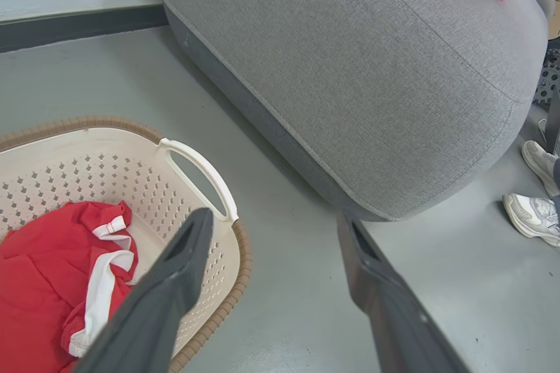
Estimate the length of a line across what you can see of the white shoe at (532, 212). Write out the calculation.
Physical size ≈ 10.8 cm
Edge pixels: (529, 237), (535, 198)
Size in pixels = √((535 - 529)² + (237 - 198)²) = 39 px
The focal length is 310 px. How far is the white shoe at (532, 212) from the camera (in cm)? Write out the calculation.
Depth = focal length × physical size / size in pixels = 310 × 10.8 / 39 = 85.8 cm
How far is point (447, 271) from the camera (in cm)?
63.6
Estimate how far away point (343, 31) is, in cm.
35.2
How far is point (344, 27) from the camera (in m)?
0.351
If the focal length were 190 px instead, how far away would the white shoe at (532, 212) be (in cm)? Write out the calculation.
Depth = focal length × physical size / size in pixels = 190 × 10.8 / 39 = 52.6 cm
